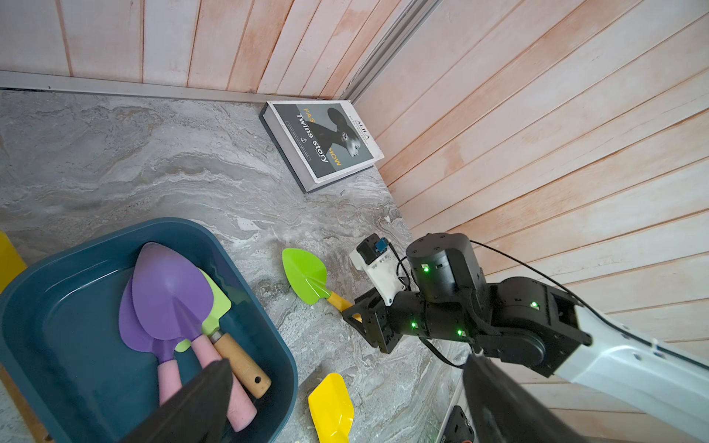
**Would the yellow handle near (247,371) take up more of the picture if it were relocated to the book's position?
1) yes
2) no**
2

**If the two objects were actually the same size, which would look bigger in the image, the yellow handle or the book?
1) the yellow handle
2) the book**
1

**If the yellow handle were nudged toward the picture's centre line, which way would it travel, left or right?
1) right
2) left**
1

